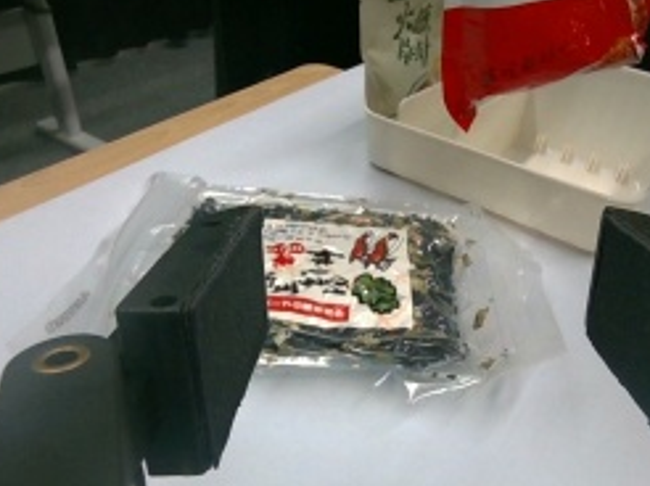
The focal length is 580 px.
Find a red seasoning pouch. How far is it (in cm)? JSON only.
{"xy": [548, 17], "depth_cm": 31.0}
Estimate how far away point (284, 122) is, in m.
0.530
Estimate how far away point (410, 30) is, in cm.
45.1
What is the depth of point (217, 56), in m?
1.509
